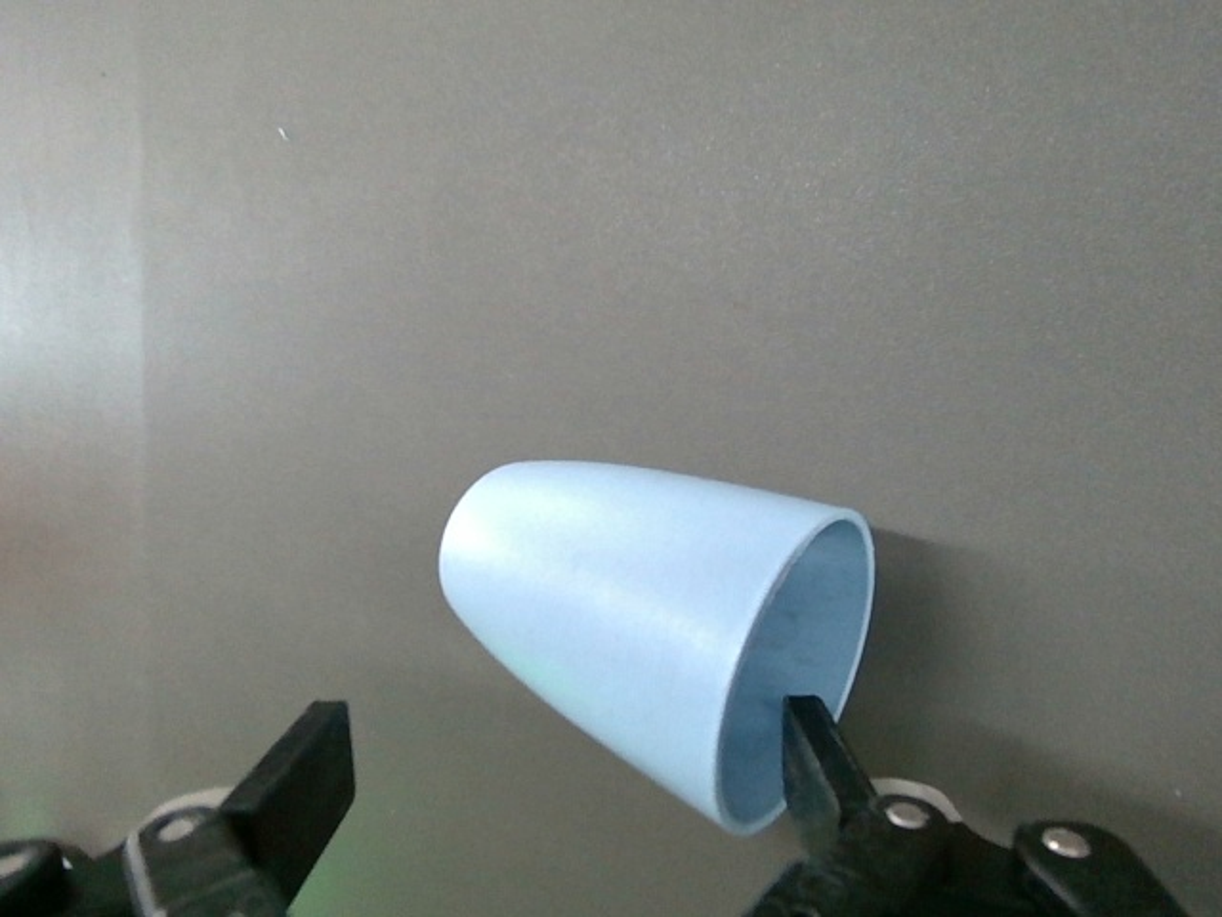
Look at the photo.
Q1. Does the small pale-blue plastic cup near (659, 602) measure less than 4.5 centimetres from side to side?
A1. no

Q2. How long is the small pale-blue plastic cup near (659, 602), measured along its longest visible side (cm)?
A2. 10.9 centimetres

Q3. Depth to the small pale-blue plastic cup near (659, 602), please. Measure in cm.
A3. 14.5 centimetres

